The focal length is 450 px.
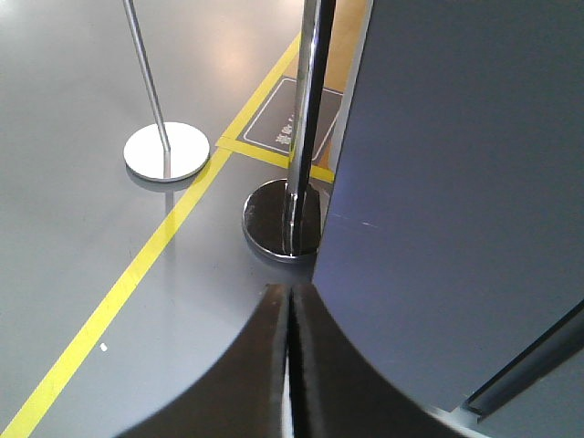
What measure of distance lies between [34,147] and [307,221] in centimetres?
94.7

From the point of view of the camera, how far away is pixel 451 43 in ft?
1.461

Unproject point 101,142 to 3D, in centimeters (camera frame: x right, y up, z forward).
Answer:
(-63.6, 22.2, 154.0)

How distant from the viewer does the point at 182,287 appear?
118.5 centimetres

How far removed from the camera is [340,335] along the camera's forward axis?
8.9 cm

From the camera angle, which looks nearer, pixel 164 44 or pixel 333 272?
pixel 333 272

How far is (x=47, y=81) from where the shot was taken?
1757 mm

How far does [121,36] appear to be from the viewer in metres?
2.003

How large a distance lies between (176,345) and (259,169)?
0.636 metres

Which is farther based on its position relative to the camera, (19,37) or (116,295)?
(19,37)

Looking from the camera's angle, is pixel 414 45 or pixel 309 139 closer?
pixel 414 45

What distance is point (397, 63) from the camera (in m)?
0.480

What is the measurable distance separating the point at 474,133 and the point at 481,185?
79 millimetres

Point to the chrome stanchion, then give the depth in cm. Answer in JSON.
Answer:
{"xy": [305, 119], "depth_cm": 106.2}

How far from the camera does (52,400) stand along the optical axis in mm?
996

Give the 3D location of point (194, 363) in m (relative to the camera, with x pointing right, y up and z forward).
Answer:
(-0.220, -0.360, 1.056)

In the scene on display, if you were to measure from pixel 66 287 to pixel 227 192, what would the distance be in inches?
20.35

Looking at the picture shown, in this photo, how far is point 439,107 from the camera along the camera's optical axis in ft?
1.638
